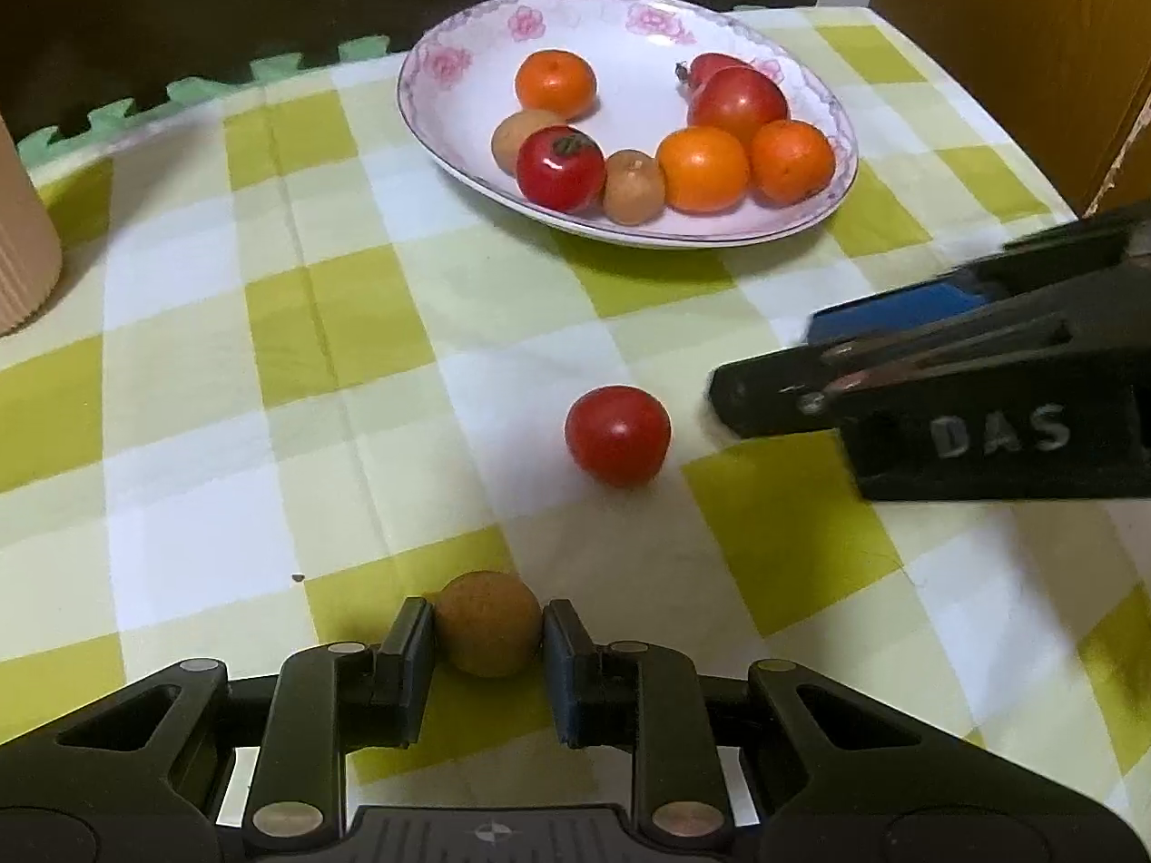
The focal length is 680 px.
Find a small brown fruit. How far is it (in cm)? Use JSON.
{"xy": [486, 612], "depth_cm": 14.6}
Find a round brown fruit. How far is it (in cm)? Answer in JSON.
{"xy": [632, 174], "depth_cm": 21.1}
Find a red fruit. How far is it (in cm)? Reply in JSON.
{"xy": [732, 101], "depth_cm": 21.7}
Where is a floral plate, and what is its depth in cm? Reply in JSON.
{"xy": [456, 81], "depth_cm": 25.4}
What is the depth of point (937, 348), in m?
0.089
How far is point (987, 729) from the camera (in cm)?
15.3
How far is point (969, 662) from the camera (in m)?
0.164
